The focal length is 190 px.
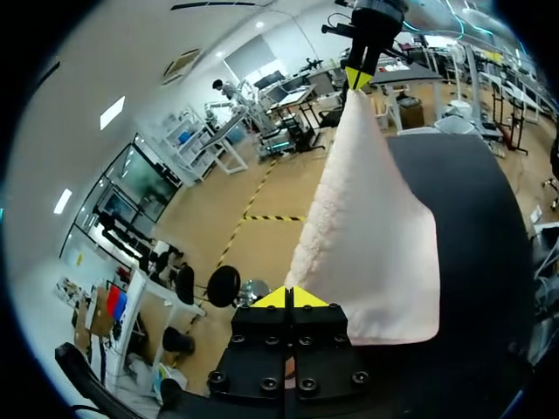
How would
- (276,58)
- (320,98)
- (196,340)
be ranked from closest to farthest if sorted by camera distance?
(196,340), (320,98), (276,58)

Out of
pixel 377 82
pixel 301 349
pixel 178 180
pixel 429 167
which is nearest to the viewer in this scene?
pixel 301 349

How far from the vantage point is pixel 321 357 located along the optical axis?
2.50 inches

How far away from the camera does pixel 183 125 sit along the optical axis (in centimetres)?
308.8

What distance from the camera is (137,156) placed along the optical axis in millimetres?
3071

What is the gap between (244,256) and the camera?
1.70 meters

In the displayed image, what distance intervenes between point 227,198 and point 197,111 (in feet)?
8.05

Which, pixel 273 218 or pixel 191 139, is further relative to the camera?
pixel 191 139

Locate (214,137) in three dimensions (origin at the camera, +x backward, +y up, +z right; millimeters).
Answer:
(-2648, 1293, -1184)

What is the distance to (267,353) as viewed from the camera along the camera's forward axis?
6.6 cm

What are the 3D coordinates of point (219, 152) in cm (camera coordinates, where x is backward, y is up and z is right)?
(-386.3, 148.2, -154.8)

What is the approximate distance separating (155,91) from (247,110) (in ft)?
7.26

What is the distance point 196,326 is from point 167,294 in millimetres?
438

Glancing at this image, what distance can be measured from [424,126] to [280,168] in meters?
1.94

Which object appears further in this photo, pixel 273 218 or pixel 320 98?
pixel 320 98

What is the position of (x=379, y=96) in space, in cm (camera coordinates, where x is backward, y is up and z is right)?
(-219.4, 190.1, 145.1)

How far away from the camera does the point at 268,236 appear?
5.613 feet

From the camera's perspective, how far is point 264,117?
2.42 meters

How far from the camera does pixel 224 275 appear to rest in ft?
3.75

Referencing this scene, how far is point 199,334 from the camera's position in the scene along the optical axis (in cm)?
129.7

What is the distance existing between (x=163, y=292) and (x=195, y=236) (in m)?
1.26

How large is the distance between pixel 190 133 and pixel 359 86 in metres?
4.07
